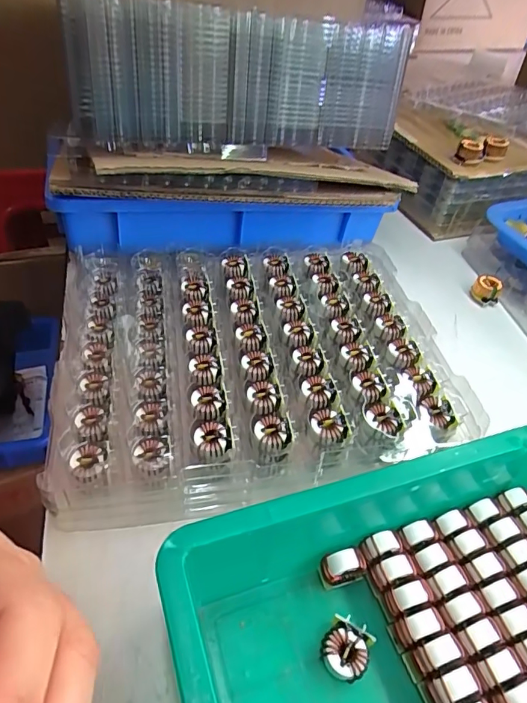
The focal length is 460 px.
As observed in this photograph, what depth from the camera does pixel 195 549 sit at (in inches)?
8.90

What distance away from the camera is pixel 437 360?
37.9 centimetres

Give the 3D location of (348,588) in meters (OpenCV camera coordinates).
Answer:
(0.053, 0.147, 0.288)

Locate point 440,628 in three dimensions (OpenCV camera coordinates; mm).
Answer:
(97, 152, 254)

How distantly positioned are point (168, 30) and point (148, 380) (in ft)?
1.00

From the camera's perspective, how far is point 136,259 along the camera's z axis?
17.49 inches

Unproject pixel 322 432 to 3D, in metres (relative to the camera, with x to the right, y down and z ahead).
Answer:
(0.041, 0.056, 0.321)

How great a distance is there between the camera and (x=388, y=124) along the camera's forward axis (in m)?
0.48

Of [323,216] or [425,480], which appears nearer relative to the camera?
[425,480]

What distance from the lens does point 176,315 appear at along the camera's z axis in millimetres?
395

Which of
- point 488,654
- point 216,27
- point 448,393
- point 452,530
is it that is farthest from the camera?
point 216,27

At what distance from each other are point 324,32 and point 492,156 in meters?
0.28

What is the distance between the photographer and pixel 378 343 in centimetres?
39.2

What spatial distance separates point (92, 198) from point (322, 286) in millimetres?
224

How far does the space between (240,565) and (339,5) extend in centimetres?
75.0

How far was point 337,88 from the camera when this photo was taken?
1.495ft

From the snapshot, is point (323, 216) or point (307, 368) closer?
point (307, 368)

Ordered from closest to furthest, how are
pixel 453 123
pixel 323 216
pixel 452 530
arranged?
pixel 452 530, pixel 323 216, pixel 453 123

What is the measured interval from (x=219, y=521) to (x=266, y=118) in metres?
0.38

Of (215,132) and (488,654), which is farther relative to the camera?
(215,132)

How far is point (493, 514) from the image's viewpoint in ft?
0.99

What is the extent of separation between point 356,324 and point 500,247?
0.27m

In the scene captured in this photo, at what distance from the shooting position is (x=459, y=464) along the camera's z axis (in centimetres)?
27.1
